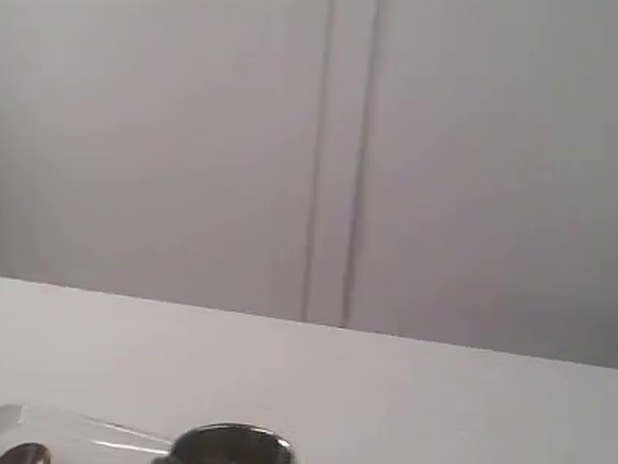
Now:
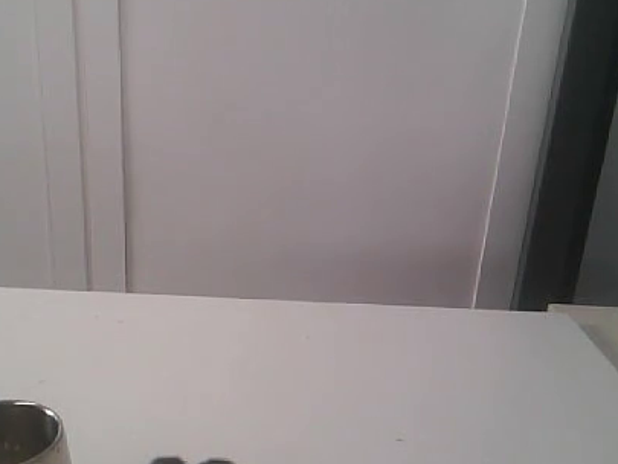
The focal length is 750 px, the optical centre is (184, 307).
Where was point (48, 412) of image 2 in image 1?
[282, 443]
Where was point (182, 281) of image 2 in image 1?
[404, 322]
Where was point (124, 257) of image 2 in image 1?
[345, 291]
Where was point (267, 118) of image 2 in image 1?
[519, 158]
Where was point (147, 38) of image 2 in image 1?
[395, 74]
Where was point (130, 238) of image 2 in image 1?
[354, 273]
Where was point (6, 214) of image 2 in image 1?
[234, 240]
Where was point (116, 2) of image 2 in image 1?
[368, 37]
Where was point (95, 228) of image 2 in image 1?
[319, 260]
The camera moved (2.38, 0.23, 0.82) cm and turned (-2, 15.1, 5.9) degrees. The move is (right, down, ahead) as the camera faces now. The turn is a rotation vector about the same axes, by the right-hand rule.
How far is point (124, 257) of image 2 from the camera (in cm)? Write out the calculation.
Same point in image 1: (345, 291)
Lens distortion: small
Without the rotation = (345, 291) rotated by (2, -15.1, -5.9) degrees = (142, 259)
Disparity in x = 142 − 124 = 18 px
Pixels from centre = 142 − 184 = -42 px
Depth = (focal length × move right − pixels from centre × move ahead) ÷ disparity = (750 × 2.38 − (-42) × 0.82) ÷ 18 = (1785 − (-34.44)) ÷ 18 = 1819.44 ÷ 18 = 101.1 cm
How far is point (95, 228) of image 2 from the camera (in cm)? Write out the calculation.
Same point in image 1: (319, 260)
Lens distortion: small
Without the rotation = (319, 260) rotated by (2, -15.1, -5.9) degrees = (113, 231)
Disparity in x = 113 − 95 = 18 px
Pixels from centre = 113 − 184 = -71 px
Depth = (focal length × move right − pixels from centre × move ahead) ÷ disparity = (750 × 2.38 − (-71) × 0.82) ÷ 18 = (1785 − (-58.22)) ÷ 18 = 1843.22 ÷ 18 = 102.4 cm
